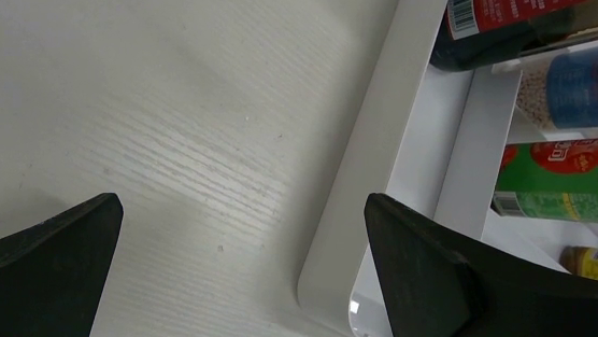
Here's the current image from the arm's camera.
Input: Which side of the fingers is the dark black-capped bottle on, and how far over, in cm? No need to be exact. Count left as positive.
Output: -16
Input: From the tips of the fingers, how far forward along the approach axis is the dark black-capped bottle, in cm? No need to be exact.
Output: 13
